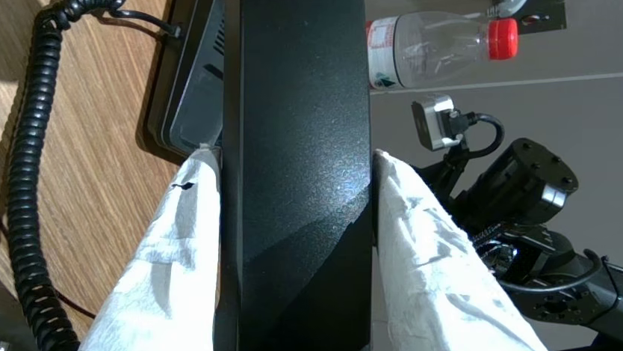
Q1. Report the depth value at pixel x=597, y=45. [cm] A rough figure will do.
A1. 90 cm

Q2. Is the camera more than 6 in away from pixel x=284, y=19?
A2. no

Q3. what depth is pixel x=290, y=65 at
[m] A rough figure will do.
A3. 0.10 m

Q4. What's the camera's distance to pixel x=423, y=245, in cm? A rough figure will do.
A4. 8 cm

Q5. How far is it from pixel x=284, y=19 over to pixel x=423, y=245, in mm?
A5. 54 mm

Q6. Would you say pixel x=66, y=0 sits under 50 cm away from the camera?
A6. yes

